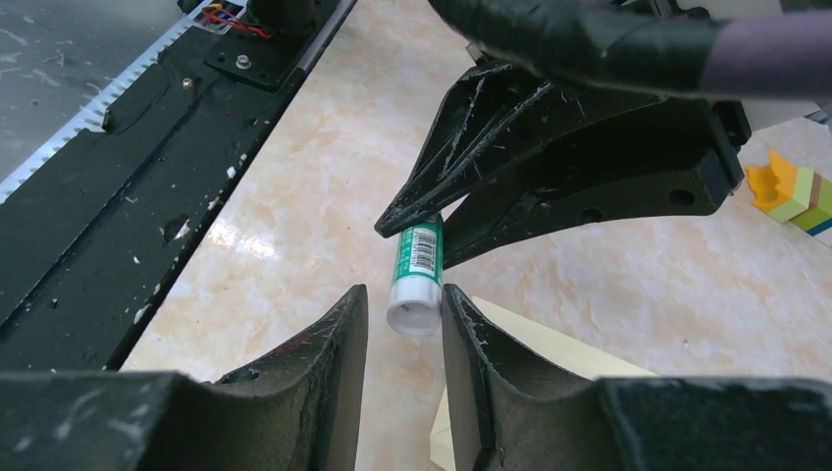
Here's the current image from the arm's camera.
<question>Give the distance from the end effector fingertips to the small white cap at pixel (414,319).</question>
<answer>approximately 0.009 meters</answer>
